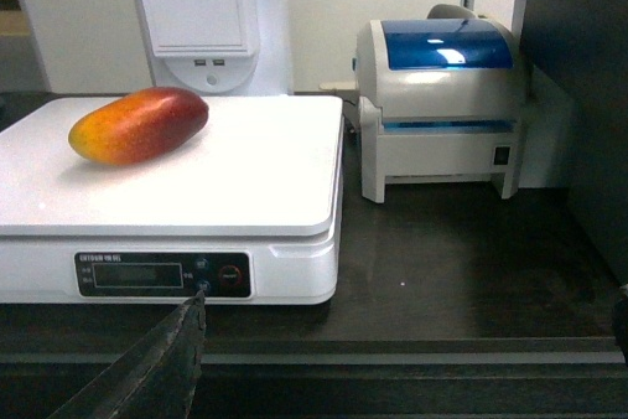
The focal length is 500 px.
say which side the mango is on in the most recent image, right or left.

left

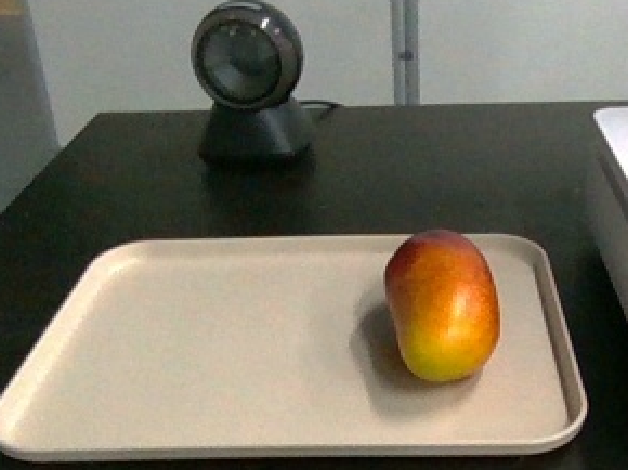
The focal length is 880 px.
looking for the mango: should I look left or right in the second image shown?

right

